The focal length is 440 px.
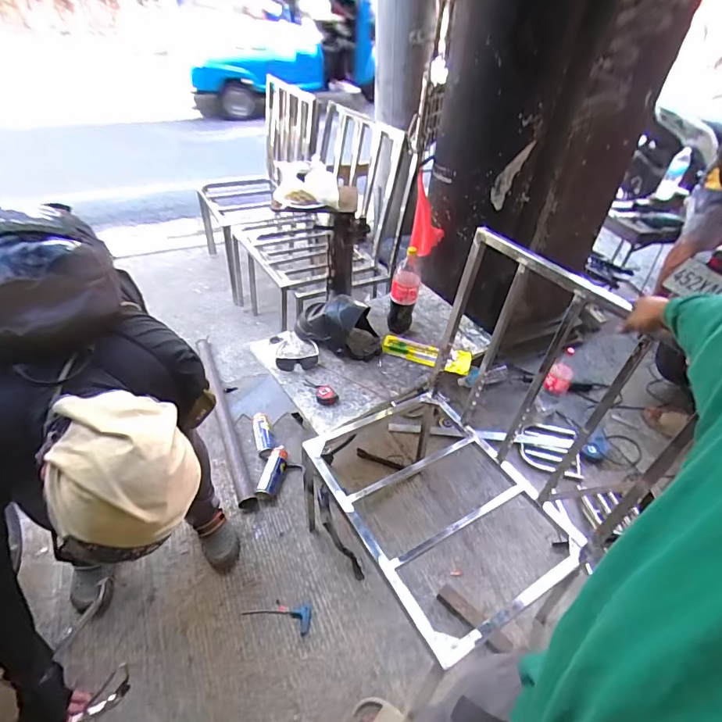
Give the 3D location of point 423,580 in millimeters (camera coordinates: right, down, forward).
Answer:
(212, 741, 1467)

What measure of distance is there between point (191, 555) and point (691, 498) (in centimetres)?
154.6

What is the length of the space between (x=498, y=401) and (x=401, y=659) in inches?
47.12

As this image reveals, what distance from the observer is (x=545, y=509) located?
1158 mm

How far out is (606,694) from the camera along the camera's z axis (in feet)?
0.880

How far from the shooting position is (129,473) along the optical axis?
1.832 ft

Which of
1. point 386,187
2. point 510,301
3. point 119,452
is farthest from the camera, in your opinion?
point 386,187

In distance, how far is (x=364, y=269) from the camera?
213.2 cm

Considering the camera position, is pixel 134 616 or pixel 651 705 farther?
pixel 134 616

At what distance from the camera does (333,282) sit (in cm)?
176.9

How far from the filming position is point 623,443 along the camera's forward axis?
201.0 cm

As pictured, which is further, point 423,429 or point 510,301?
point 423,429

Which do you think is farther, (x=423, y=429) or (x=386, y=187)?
(x=386, y=187)

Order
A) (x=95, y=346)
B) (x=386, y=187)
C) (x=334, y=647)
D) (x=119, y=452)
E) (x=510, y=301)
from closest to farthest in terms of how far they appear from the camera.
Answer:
(x=119, y=452), (x=95, y=346), (x=510, y=301), (x=334, y=647), (x=386, y=187)

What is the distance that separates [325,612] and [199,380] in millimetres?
955

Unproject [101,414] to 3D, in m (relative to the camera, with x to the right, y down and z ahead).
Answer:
(-0.361, 0.075, 0.607)

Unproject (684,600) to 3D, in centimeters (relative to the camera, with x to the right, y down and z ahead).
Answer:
(17.3, 12.9, 23.4)

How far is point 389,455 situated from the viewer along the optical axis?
6.052 ft

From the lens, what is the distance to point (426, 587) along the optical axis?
1452mm

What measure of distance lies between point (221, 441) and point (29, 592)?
2.546 feet

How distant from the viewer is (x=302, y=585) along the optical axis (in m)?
1.419

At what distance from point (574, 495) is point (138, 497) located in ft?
3.977

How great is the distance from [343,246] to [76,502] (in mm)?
1346
